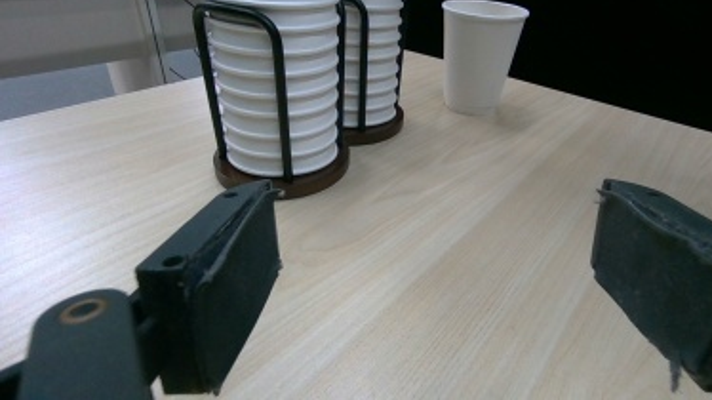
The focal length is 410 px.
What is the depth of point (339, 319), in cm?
21.5
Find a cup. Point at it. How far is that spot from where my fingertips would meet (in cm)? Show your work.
Where the fingertips would meet: at (438, 199), depth ≈ 11.4 cm
Cup: at (482, 23), depth ≈ 39.6 cm
Ahead = object depth − fingertip depth = 39.6 − 11.4 = 28.2 cm
Right of the fingertips ≈ 6.6 cm
Down from the fingertips ≈ -14.9 cm
Total distance = √(ahead² + right² + down²) = √(28.2² + 6.6² + (-14.9)²) = 32.6 cm
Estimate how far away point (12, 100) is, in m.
1.33
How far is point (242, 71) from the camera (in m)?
0.26
